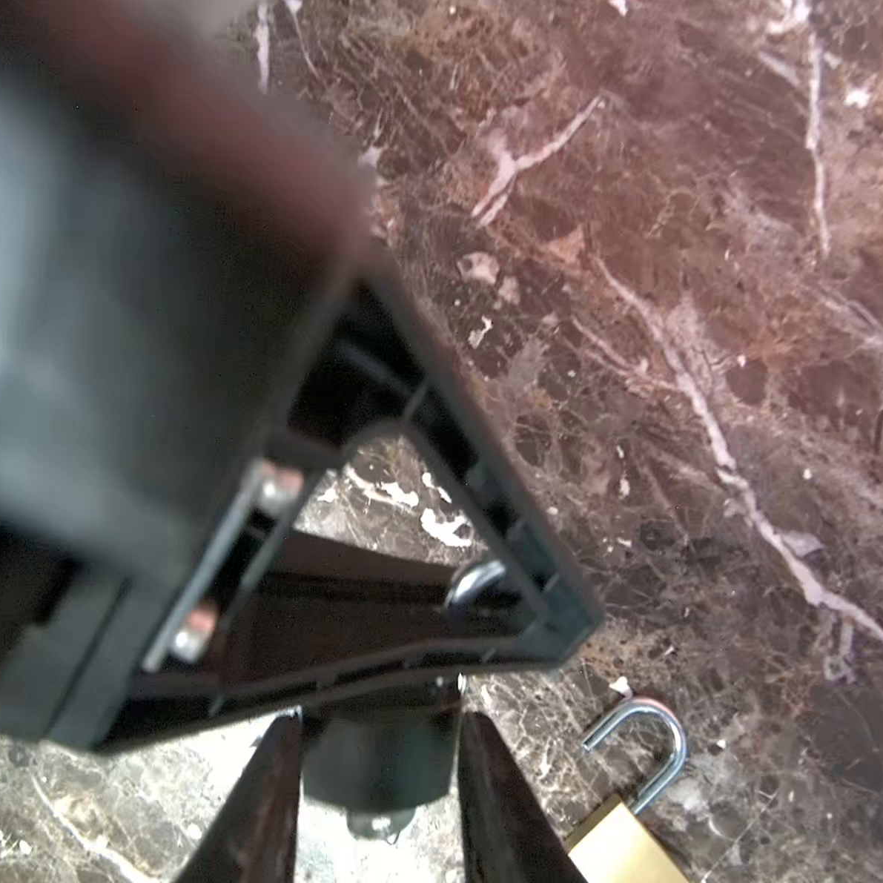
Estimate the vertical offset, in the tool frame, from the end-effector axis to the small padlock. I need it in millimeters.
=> 109 millimetres down relative to the gripper axis.
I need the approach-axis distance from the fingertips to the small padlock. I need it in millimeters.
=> Something like 35 millimetres.
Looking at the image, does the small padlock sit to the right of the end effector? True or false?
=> true
